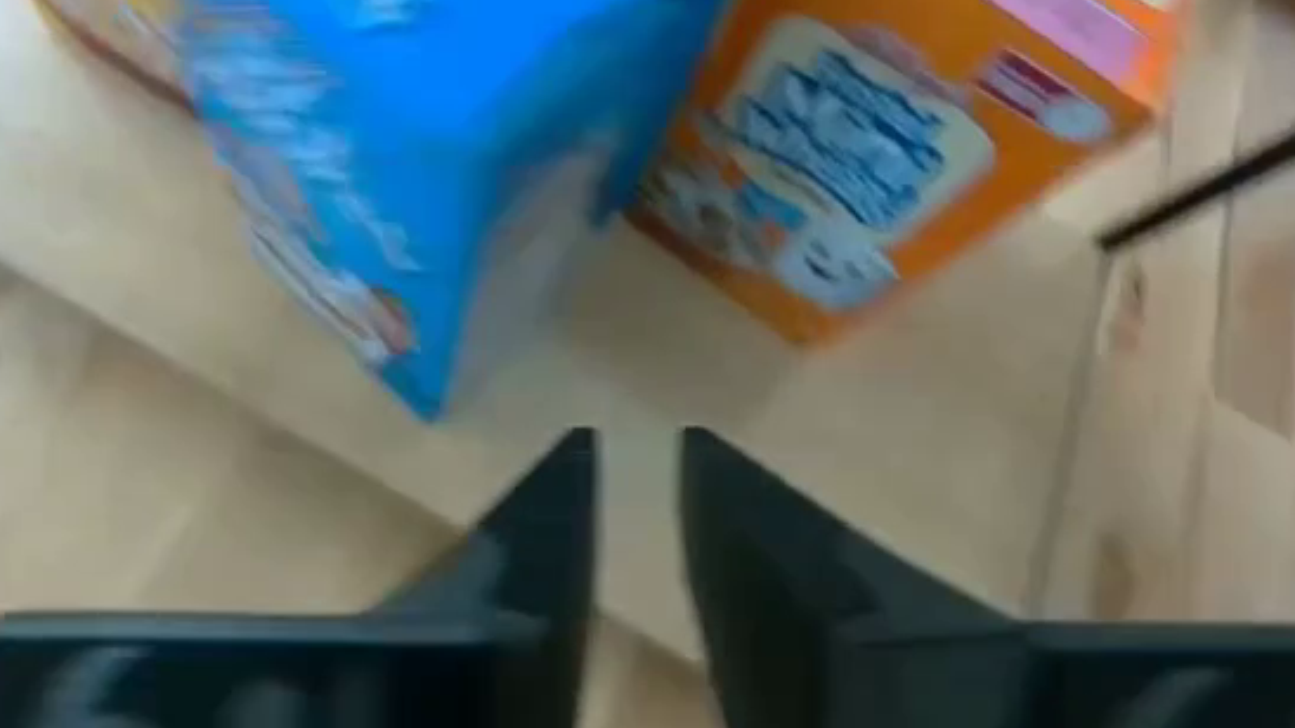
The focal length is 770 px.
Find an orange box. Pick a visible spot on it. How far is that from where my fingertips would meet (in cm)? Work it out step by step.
Where the fingertips would meet: pixel (648, 467), depth ≈ 11.0 cm
Orange box: pixel (941, 55), depth ≈ 13.5 cm
Forward = object depth − fingertip depth = 13.5 − 11.0 = 2.5 cm
Right of the fingertips ≈ 5.5 cm
Down from the fingertips ≈ -6.8 cm
Distance = √(forward² + right² + down²) = √(2.5² + 5.5² + (-6.8)²) = 9.1 cm
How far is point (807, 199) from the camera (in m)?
0.179
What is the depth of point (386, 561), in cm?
22.6
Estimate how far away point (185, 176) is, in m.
0.211
